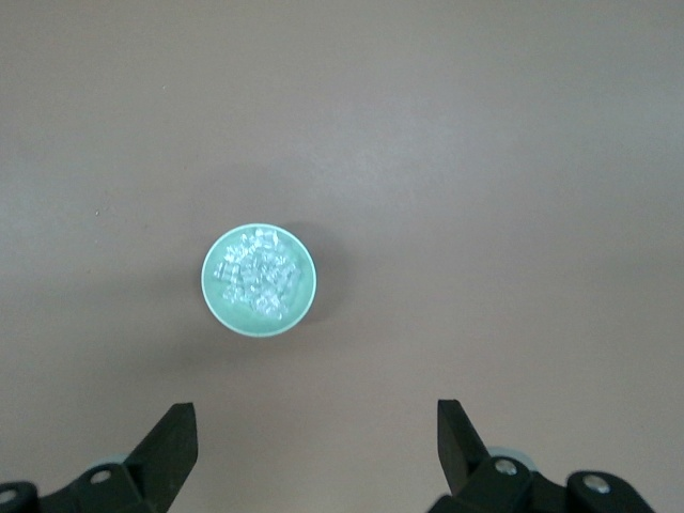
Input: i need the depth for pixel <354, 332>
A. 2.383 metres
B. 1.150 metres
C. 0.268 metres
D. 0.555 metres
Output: D
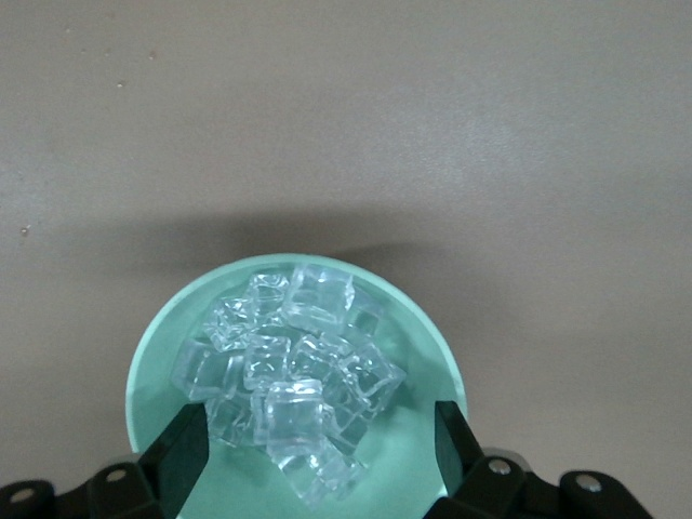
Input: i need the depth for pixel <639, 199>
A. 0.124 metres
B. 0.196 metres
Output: B
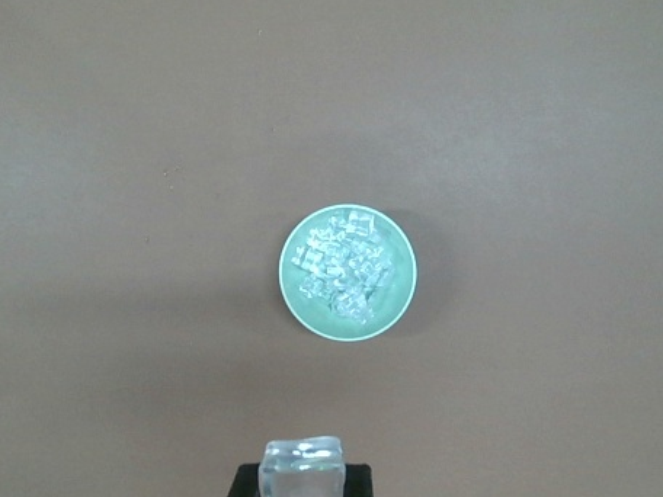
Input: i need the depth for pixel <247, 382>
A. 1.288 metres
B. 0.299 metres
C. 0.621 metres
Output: C
